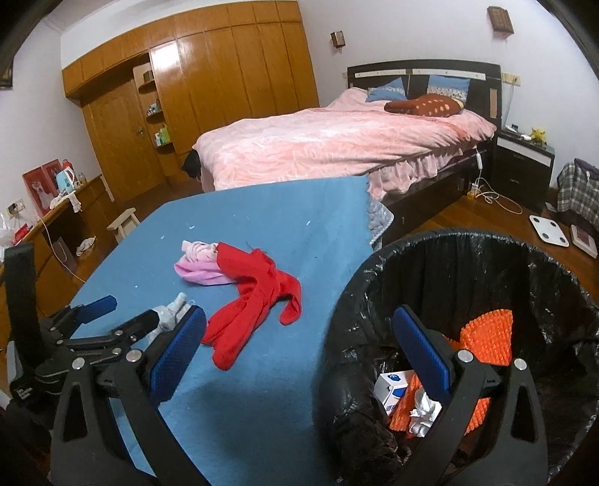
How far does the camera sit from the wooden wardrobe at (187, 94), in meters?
2.24
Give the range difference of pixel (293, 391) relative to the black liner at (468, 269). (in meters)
-0.09
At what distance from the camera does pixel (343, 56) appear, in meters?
2.21
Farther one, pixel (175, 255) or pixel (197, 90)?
pixel (197, 90)
